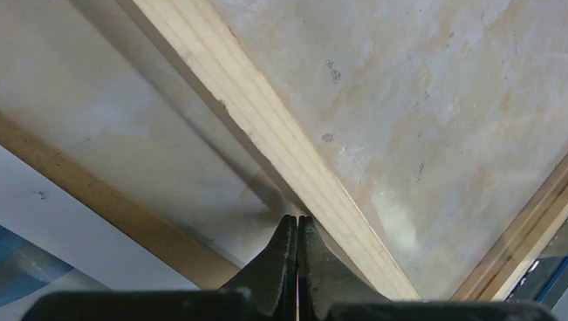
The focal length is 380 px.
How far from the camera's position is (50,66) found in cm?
9.3

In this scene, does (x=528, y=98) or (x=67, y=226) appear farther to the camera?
(x=528, y=98)

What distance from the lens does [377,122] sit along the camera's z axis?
16.4 cm

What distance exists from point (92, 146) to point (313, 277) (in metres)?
0.069

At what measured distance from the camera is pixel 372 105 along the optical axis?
0.159 metres

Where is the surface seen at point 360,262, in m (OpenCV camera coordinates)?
(0.035, 0.046, 0.168)

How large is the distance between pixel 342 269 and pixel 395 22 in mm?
105

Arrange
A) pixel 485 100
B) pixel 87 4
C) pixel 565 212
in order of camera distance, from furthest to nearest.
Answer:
pixel 565 212, pixel 485 100, pixel 87 4

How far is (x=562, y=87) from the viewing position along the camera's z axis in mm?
247

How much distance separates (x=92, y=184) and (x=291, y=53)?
75 mm

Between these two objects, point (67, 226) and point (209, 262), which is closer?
point (67, 226)

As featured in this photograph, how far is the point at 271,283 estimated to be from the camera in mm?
82

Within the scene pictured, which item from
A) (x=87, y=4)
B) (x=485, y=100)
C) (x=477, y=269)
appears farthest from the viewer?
(x=477, y=269)

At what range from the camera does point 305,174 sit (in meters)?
0.136

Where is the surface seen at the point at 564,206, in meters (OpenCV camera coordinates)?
(0.228, 0.037, 0.293)

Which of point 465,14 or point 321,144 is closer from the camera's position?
point 321,144

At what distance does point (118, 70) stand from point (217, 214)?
0.057m

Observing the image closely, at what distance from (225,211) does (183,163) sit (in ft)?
0.083

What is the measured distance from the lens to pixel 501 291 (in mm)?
269

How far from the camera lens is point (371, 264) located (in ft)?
0.571

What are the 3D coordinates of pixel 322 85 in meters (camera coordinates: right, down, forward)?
(0.014, -0.028, 0.142)

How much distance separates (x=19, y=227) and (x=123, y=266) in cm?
3.1

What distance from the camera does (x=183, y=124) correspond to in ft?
0.380
